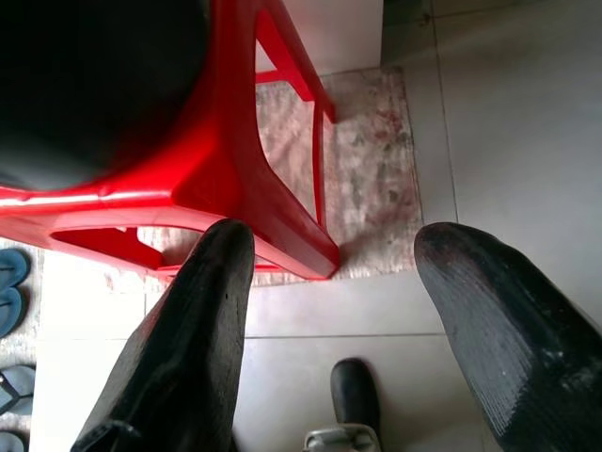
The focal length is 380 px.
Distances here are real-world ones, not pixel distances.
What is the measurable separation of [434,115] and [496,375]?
2.227 feet

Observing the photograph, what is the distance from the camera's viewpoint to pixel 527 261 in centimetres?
7.1

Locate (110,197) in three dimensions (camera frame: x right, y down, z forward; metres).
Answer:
(-0.135, -0.020, 0.270)

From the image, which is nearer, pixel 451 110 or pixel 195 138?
pixel 195 138

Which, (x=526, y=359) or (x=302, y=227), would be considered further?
(x=302, y=227)

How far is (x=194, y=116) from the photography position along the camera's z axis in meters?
0.261

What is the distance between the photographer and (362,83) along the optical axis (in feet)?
2.317

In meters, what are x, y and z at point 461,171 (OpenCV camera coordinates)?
(0.274, -0.092, 0.658)

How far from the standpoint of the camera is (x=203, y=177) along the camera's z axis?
26.4 centimetres

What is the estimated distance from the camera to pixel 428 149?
671 mm

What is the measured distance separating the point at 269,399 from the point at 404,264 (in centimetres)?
33.1

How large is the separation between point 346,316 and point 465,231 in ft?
1.955

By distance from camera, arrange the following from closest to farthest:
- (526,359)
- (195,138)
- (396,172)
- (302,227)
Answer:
(526,359), (195,138), (302,227), (396,172)

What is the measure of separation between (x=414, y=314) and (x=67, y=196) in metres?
0.537

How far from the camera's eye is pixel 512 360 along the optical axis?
0.064 m

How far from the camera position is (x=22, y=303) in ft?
2.759

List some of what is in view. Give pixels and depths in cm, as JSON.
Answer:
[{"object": "stool", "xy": [189, 180], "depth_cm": 26.1}]

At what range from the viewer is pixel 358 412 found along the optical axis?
1.951 ft
